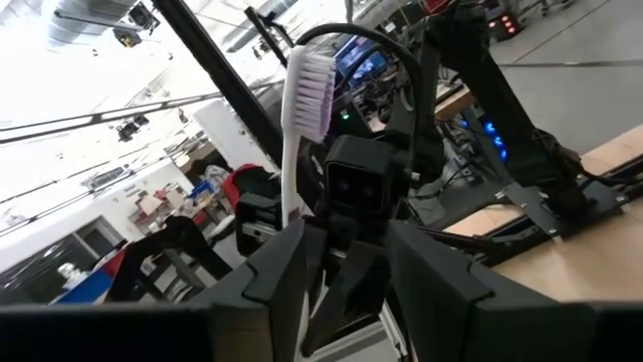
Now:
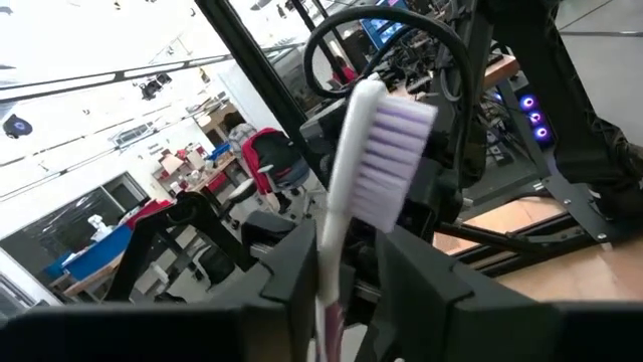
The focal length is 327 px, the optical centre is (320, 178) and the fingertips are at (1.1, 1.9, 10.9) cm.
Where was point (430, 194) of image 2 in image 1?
[385, 168]
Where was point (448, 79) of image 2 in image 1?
[407, 95]
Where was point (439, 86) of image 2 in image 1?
[400, 101]
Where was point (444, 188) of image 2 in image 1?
[397, 164]
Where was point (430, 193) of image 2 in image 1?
[385, 167]
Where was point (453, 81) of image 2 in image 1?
[409, 94]
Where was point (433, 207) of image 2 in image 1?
[386, 178]
